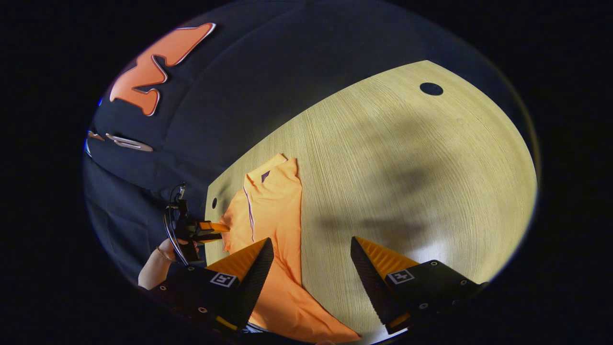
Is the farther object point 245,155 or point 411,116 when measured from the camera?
point 245,155

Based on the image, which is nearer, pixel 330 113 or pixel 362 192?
pixel 362 192

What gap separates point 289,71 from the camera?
264 mm

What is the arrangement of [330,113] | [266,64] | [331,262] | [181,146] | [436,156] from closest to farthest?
[436,156] → [331,262] → [266,64] → [330,113] → [181,146]

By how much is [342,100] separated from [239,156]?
427mm

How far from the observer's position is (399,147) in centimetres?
20.7

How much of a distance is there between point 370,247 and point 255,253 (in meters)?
0.100

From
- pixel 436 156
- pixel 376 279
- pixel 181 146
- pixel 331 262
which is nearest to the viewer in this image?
pixel 376 279

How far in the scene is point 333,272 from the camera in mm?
190

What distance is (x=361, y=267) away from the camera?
0.323 feet

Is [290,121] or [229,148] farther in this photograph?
[229,148]

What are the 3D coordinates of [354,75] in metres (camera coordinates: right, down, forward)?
(0.117, -0.287, 0.293)

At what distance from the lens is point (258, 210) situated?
34.4cm

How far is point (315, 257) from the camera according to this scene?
0.720 ft

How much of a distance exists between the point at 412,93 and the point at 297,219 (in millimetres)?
376

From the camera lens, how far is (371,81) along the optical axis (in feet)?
0.968

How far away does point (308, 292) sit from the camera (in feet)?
0.642

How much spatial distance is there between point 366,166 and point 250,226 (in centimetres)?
31.4

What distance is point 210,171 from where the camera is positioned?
0.603 m

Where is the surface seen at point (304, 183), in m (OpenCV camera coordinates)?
(-0.006, 0.016, 0.298)

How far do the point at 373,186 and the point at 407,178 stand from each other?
5.2 cm

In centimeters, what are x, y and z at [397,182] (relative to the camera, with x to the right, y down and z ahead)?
(12.7, 1.0, 19.1)

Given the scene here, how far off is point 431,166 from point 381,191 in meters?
0.088
